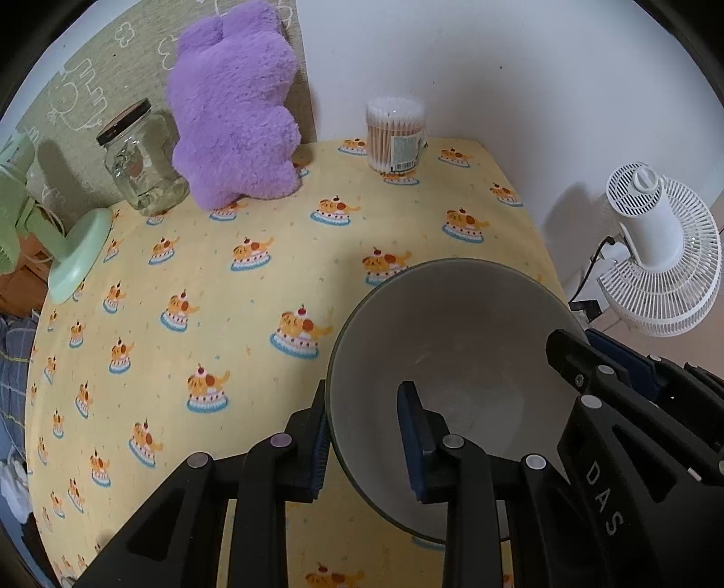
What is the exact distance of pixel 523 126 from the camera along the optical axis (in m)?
0.28

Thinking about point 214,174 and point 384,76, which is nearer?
point 214,174

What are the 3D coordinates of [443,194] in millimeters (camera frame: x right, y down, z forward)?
(77, -119, 246)

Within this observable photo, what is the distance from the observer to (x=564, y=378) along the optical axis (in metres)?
0.10

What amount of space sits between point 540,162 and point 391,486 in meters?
0.48

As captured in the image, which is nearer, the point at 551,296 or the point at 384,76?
the point at 551,296

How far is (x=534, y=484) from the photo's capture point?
0.05m

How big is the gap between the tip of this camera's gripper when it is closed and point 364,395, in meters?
0.02

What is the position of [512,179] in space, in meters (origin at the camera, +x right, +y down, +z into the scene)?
(0.239, -0.221, 0.366)

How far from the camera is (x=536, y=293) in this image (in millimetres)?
118

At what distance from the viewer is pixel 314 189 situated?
252mm

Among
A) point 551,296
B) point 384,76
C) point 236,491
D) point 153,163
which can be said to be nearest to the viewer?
point 236,491

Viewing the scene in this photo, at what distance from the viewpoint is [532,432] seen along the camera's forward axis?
0.11 m

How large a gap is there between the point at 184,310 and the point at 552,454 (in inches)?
10.70

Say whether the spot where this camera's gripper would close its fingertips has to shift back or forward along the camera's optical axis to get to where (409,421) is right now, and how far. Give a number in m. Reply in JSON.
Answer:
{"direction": "back", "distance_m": 0.042}

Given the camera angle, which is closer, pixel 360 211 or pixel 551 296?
pixel 551 296

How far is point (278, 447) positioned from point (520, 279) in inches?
4.91

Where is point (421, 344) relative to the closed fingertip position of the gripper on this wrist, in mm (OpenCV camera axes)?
(28, -20, 4)

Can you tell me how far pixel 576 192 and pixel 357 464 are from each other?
1.894 feet

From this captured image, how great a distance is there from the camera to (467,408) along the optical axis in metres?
0.14

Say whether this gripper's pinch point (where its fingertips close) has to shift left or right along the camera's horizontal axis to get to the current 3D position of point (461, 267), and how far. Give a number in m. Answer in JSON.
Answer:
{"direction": "right", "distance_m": 0.045}

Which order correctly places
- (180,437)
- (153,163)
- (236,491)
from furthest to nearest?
(153,163)
(180,437)
(236,491)

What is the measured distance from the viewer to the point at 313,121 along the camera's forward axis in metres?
0.28

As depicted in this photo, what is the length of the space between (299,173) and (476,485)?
0.993 ft

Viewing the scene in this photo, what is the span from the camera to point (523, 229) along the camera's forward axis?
0.23 metres

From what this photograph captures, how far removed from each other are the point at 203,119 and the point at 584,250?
80.4cm

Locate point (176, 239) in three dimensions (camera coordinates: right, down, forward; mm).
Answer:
(-199, -81, 237)
